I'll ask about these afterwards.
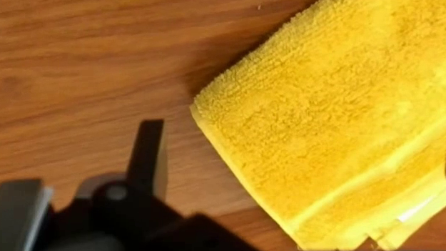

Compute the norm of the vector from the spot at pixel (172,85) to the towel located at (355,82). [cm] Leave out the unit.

11

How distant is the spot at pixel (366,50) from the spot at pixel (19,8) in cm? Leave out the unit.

19

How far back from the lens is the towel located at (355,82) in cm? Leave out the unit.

31

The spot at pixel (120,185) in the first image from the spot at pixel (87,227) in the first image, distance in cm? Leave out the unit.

1

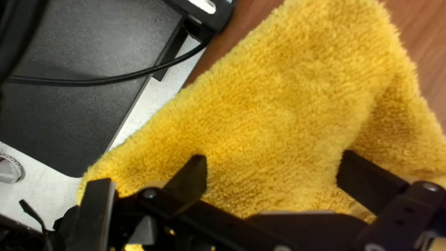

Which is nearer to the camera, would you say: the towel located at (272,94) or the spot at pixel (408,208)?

spot at pixel (408,208)

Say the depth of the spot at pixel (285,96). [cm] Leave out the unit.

13

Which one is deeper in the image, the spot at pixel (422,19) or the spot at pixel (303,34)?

spot at pixel (422,19)

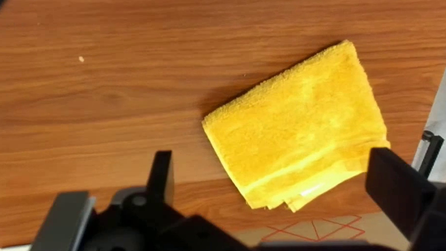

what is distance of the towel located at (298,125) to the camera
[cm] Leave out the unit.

41

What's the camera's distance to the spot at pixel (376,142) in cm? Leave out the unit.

42

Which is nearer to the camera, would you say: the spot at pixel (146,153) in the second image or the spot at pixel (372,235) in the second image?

spot at pixel (372,235) in the second image

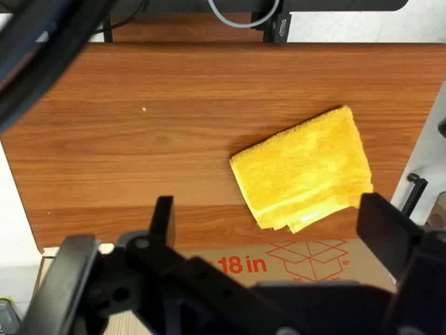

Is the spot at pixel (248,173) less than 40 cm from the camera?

No.

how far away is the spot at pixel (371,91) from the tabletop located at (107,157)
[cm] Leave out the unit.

38

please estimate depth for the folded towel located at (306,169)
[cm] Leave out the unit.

51

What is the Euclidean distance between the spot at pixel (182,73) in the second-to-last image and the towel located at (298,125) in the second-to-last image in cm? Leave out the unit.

14

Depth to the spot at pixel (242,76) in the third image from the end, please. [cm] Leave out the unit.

12

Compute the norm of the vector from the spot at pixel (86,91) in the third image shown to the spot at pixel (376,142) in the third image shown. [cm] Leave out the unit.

32

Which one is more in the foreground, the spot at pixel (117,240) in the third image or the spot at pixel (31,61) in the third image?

spot at pixel (117,240) in the third image

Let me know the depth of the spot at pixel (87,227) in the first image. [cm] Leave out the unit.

11

